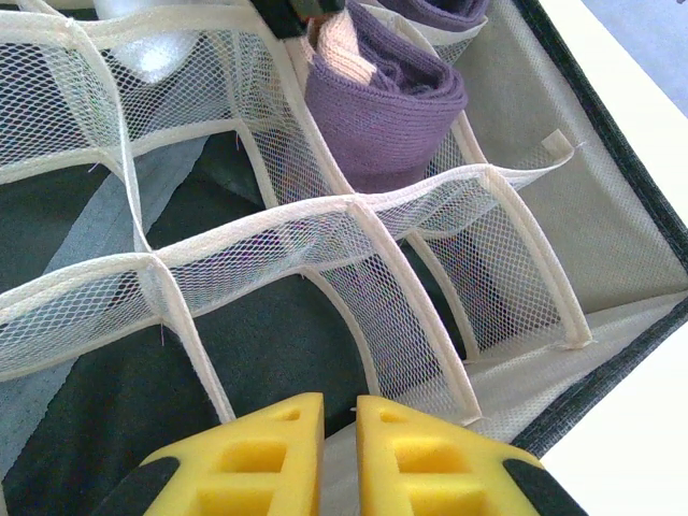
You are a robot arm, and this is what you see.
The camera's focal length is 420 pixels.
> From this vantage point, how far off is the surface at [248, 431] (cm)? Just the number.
7.2
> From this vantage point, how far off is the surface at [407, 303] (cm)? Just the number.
14.4
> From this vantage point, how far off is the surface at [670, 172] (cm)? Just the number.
38.8
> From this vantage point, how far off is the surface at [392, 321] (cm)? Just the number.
15.6
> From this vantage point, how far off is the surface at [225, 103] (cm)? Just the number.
19.4
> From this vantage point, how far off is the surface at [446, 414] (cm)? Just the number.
13.3
